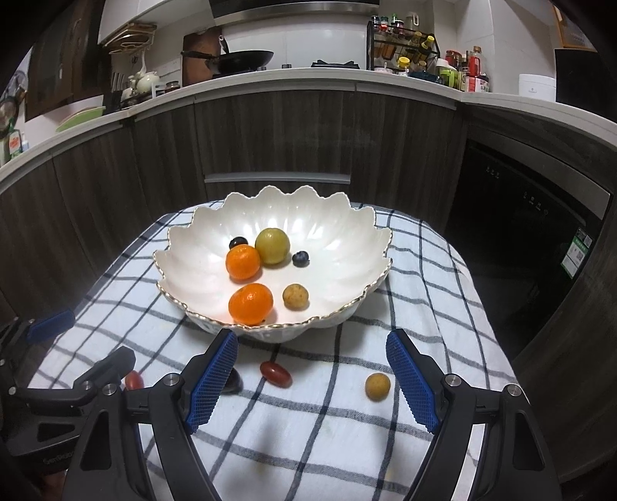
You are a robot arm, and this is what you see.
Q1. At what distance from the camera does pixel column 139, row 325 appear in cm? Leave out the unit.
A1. 22.8

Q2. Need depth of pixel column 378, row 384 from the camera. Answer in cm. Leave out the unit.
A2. 17.2

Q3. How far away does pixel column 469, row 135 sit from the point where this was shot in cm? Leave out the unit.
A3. 56.7

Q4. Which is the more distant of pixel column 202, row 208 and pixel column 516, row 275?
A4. pixel column 516, row 275

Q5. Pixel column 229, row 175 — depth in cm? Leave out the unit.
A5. 83.6

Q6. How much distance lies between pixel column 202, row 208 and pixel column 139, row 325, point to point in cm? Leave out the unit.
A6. 19.3

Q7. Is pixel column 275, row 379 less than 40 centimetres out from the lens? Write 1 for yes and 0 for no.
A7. 1

